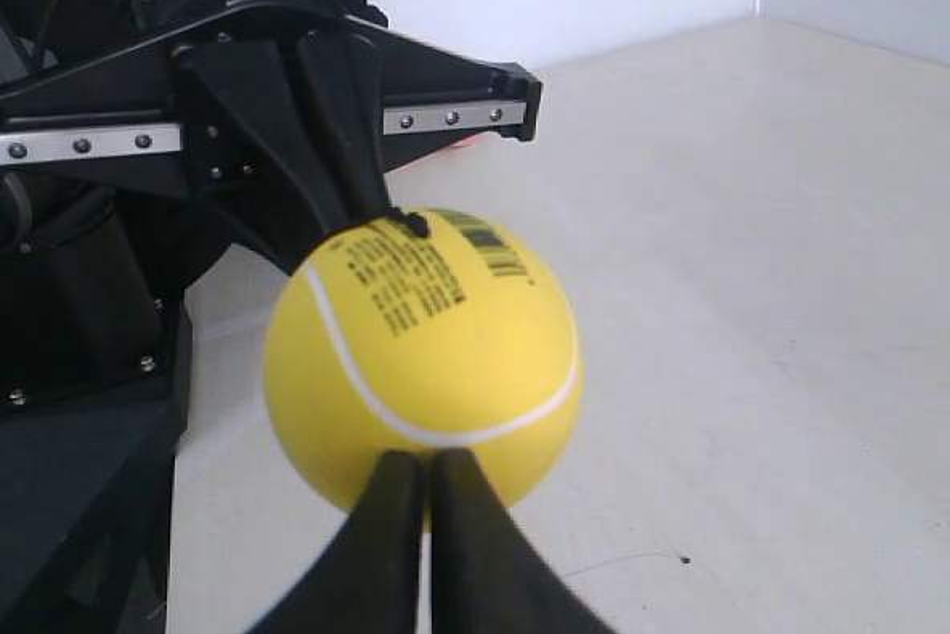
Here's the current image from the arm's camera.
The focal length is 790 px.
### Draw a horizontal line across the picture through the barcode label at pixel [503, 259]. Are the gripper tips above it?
Nope.

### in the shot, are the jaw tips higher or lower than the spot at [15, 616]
The jaw tips are higher in the shot.

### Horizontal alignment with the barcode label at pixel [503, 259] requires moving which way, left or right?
Pretty sure it's right.

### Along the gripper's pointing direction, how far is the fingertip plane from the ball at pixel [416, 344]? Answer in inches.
Looks like 0.2 in.

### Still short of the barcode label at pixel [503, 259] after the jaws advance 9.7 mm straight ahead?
Yep

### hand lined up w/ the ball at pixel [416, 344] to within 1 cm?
Nope

